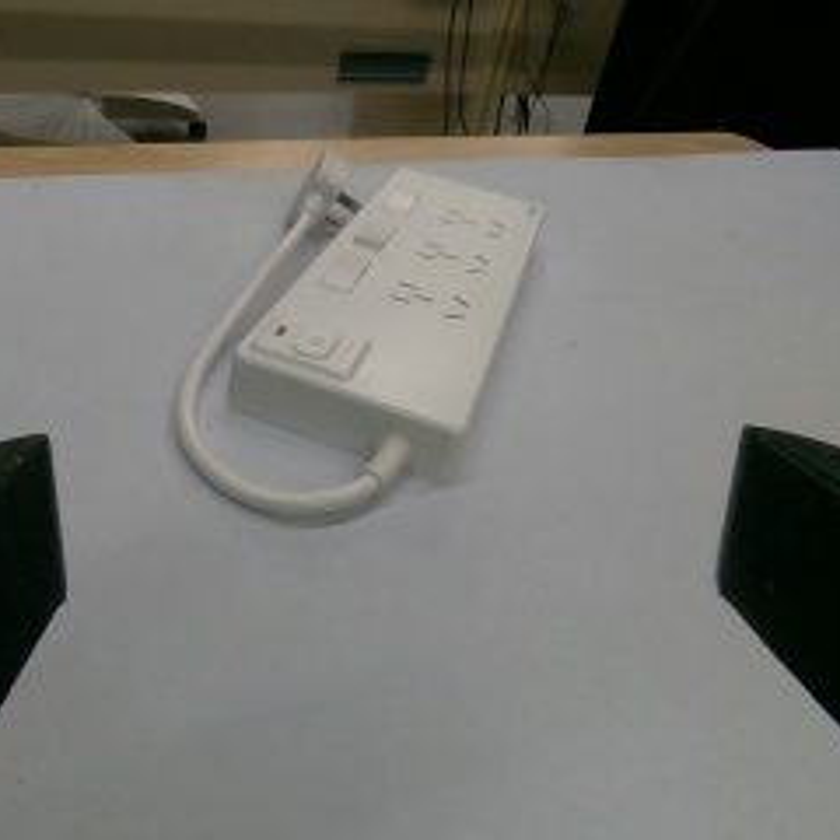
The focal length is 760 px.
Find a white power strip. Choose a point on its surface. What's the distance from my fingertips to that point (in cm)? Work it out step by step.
Where the fingertips would meet: pixel (377, 470), depth ≈ 11.4 cm
White power strip: pixel (365, 355), depth ≈ 27.8 cm
Forward = object depth - fingertip depth = 27.8 - 11.4 = 16.4 cm
Right of the fingertips ≈ 1.0 cm
Down from the fingertips ≈ -3.1 cm
Straight-line distance = sqrt(forward^2 + right^2 + down^2) = sqrt(16.4^2 + 1.0^2 + (-3.1)^2) = 16.7 cm
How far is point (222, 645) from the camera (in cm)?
20.6
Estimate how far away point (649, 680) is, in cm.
21.5
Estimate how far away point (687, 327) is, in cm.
38.1
